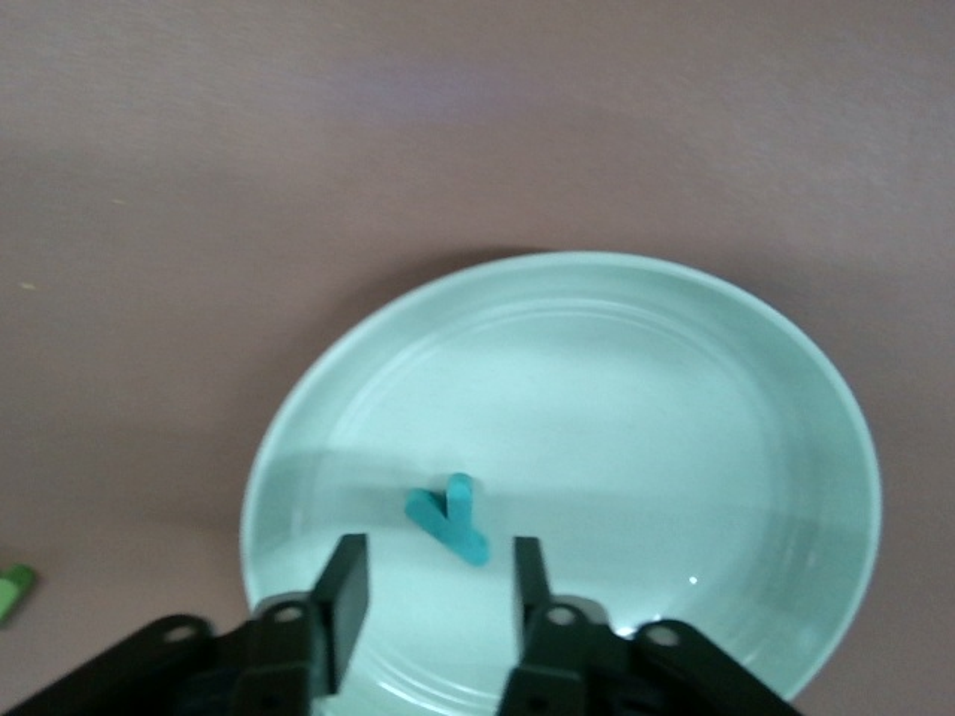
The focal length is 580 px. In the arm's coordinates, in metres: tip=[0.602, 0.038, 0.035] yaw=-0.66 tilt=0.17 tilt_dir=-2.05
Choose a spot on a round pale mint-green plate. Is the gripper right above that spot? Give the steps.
Round pale mint-green plate: at (637, 418)
Going straight down, the gripper lands at: (445, 517)
Offset right in the image ≈ 0.064 m
Offset up in the image ≈ 0.032 m
Image right, in the arm's axes = (cos(yaw), sin(yaw)) = (cos(-0.66), sin(-0.66)) = (0.790, -0.613)
Image up, in the arm's axes = (-sin(yaw), cos(yaw)) = (0.613, 0.790)
Move = offset right · image right + offset up · image up = 0.064 · (0.790, -0.613) + 0.032 · (0.613, 0.790) = (0.070, -0.014) m
New position = tip + move = (0.602, 0.038) + (0.070, -0.014) = (0.672, 0.024) m
Distance to move = √(0.070² + (-0.014)²) = 0.071 m
Lined up (within 0.02 m)? 0.071 ≥ 0.02, so no
